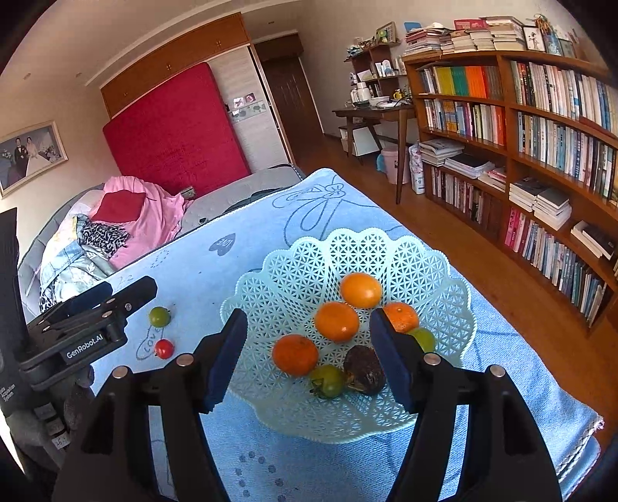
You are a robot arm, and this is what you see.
the spot at pixel [270, 199] observed depth: 568 mm
the spot at pixel [289, 273] camera depth: 270 mm
depth order the spot at pixel [484, 307] vs the spot at pixel [212, 155] - farther: The spot at pixel [212, 155]
the spot at pixel [370, 131] z-depth: 2542 mm
